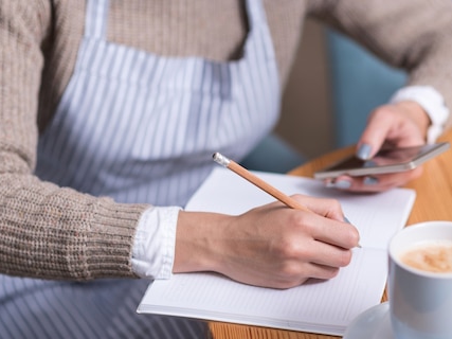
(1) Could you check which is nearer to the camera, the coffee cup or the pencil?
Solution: The coffee cup
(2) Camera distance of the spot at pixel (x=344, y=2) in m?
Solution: 1.526 m
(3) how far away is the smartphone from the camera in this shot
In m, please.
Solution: 1.213 m
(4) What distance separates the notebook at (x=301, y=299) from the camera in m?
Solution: 1.002 m
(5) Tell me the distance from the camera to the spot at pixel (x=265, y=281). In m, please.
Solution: 1.017 m
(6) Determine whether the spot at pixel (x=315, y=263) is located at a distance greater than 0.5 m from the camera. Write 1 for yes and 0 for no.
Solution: 1
